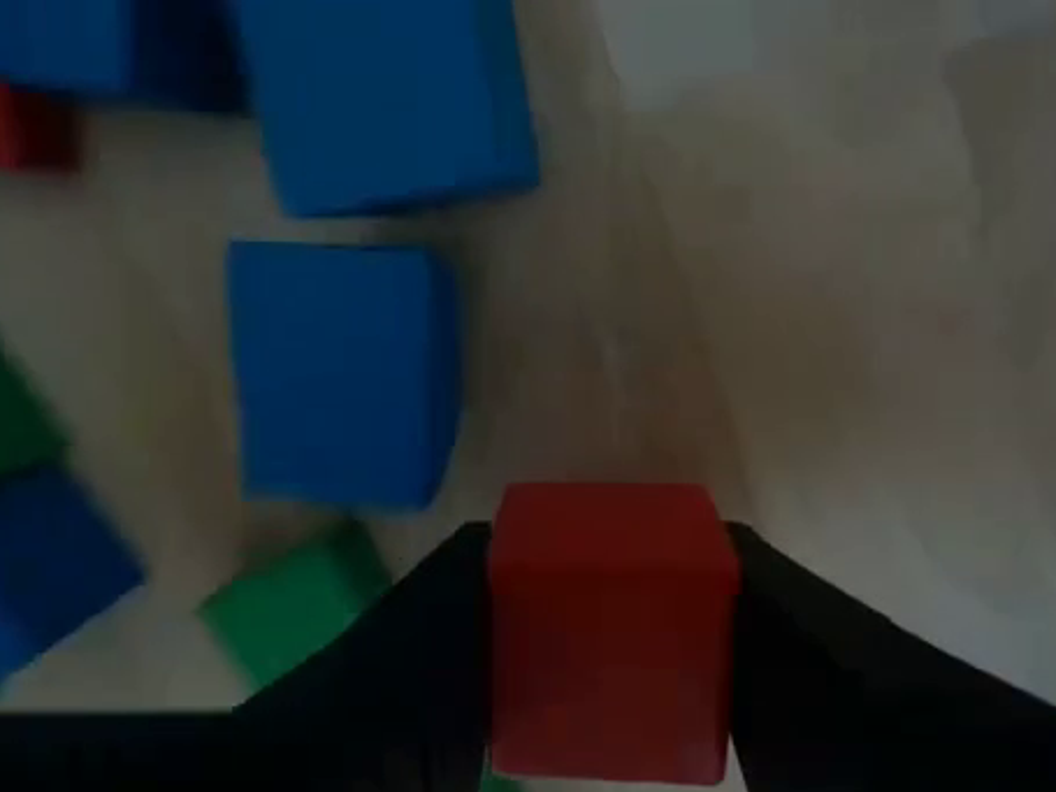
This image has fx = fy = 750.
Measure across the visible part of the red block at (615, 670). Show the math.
Actual size ≈ 3.8 cm
Opposite edges: (615, 484), (615, 781)
Size in the image = 781 − 484 = 297 px
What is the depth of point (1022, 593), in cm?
12.0
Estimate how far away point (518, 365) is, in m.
0.124
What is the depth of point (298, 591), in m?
0.125
